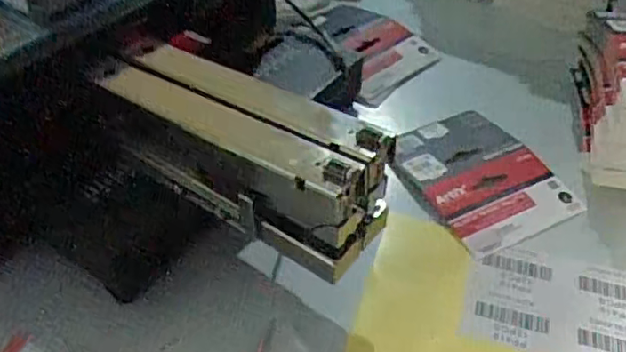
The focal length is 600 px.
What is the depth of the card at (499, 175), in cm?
45.2
